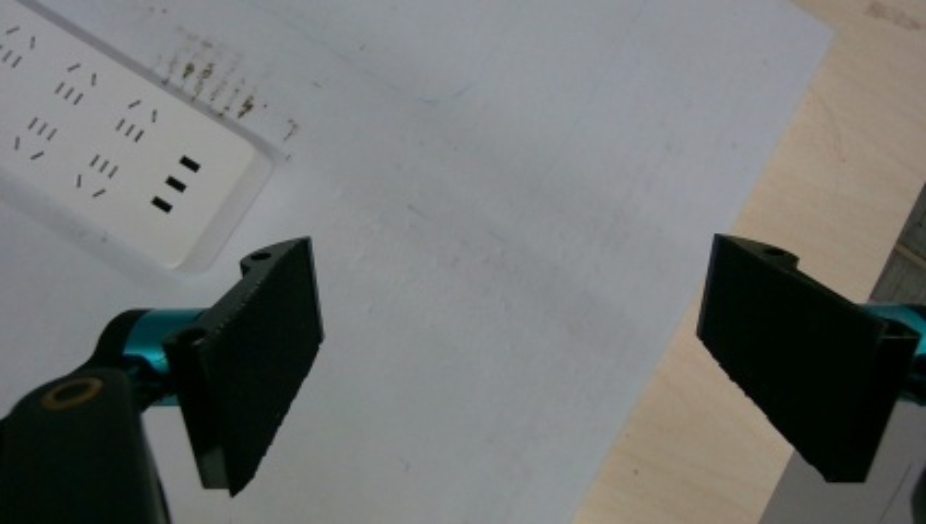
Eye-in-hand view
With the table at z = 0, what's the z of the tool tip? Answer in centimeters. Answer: 19.4 centimetres
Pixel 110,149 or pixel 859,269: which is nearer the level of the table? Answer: pixel 859,269
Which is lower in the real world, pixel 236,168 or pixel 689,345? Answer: pixel 689,345
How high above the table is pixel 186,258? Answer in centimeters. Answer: 2.9 centimetres
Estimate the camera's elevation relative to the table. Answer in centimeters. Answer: 30.6 centimetres
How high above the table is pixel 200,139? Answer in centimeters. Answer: 2.9 centimetres
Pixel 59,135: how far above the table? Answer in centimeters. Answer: 2.9 centimetres
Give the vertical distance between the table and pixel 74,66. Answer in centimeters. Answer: 2.9 centimetres
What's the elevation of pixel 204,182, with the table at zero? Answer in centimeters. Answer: 3.0 centimetres
